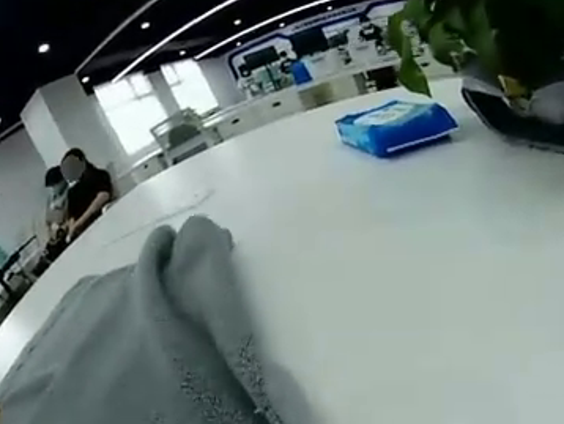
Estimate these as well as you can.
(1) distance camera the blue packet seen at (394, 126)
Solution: 35.3 centimetres.
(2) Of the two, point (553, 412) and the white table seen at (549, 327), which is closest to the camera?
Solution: Point (553, 412).
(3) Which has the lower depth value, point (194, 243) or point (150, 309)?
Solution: Point (150, 309).
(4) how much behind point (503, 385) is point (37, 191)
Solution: 334.4 centimetres.
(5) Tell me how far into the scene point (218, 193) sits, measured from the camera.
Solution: 52.6 centimetres.
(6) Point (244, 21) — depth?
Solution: 602.0 centimetres.
